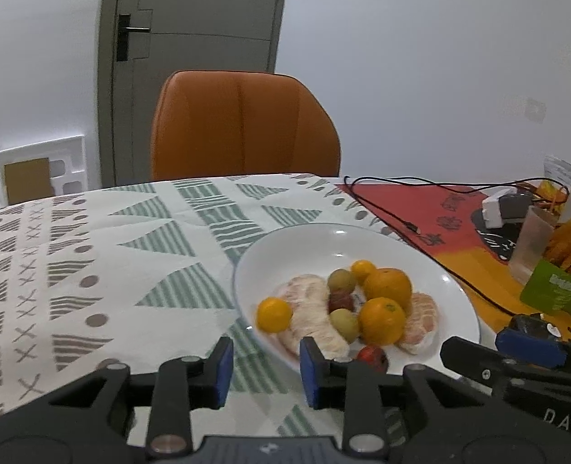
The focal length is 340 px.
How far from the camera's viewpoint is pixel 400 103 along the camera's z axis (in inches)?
38.96

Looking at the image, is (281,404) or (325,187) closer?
(281,404)

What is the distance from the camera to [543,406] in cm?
9.4

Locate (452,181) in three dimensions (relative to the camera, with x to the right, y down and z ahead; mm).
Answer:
(470, -150, 867)

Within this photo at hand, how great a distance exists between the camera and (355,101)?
1.179 m

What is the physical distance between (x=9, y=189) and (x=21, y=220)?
4.276ft

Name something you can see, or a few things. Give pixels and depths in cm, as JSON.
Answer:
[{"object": "orange chair", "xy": [245, 125], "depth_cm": 77.4}, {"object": "white plate", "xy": [444, 280], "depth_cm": 29.4}]

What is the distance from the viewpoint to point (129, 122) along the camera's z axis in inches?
56.65

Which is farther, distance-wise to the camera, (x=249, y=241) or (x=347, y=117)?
(x=347, y=117)

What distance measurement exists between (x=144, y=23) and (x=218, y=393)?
1.646 metres

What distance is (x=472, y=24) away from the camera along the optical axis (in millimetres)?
684

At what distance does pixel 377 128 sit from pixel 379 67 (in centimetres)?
21.9

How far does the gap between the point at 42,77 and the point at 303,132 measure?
1254 mm

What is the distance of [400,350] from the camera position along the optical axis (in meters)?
0.248

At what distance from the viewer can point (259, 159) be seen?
0.809 m

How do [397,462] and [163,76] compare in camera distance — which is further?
[163,76]

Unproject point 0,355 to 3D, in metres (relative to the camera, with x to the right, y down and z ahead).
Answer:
(-0.210, 0.085, 0.169)

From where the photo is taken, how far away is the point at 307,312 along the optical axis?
24.1 centimetres
